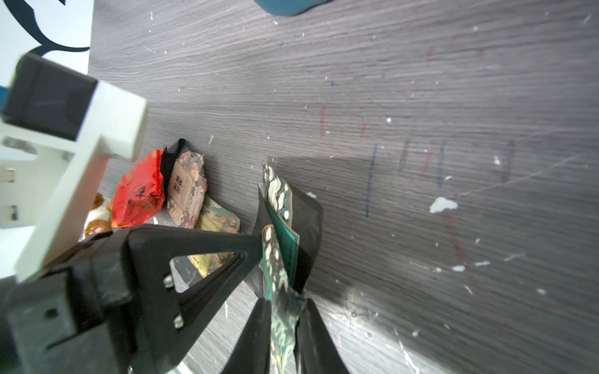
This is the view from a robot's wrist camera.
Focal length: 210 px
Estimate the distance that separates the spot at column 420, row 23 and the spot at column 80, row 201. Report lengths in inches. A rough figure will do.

about 7 inches

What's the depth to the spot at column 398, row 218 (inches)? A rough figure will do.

about 4 inches

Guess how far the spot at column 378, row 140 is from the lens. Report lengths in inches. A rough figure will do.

about 5 inches

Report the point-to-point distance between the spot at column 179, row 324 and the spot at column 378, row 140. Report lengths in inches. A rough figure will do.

about 5 inches

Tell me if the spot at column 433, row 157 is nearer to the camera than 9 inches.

yes

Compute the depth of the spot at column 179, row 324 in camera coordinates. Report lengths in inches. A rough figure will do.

about 4 inches

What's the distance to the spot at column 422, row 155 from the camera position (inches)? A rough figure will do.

about 4 inches

